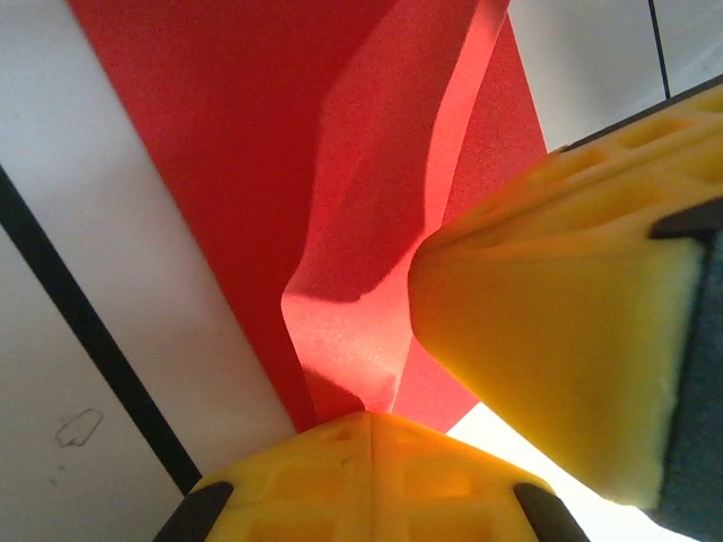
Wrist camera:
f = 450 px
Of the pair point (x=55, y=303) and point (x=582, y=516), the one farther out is point (x=582, y=516).
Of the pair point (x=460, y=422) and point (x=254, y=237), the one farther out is point (x=460, y=422).
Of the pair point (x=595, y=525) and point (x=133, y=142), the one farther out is point (x=595, y=525).
